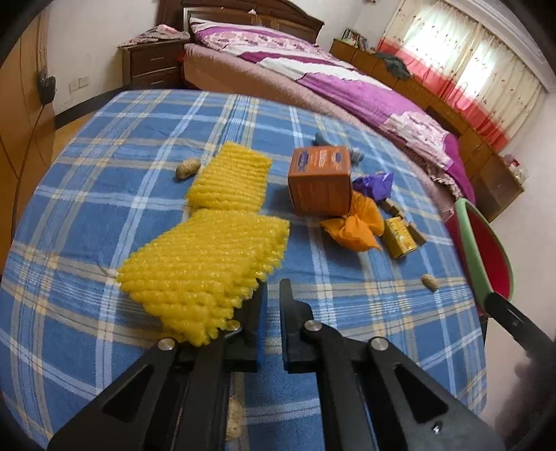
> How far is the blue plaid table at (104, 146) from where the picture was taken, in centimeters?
17.0
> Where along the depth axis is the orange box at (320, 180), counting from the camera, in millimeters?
154
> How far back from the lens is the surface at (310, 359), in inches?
2.6
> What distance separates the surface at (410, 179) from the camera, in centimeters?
32.0
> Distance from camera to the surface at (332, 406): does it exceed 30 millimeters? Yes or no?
yes
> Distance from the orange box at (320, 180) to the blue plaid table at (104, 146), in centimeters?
23.5
